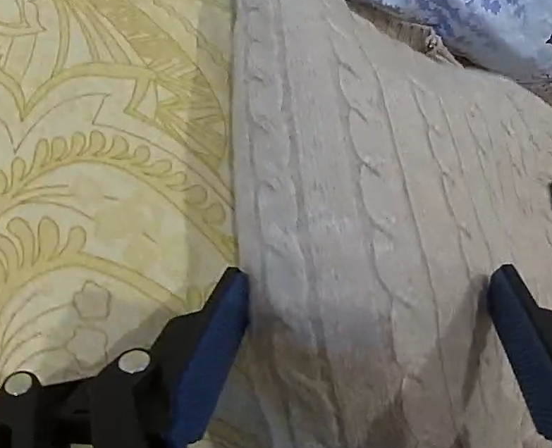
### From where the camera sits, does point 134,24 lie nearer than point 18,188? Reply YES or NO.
NO

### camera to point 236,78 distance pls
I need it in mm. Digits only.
142

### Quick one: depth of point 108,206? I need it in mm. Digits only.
127

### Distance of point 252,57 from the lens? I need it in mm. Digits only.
140

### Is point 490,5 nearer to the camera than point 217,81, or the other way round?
point 217,81

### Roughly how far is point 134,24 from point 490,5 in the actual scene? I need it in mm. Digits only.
189

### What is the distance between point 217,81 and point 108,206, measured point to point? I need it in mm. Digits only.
67

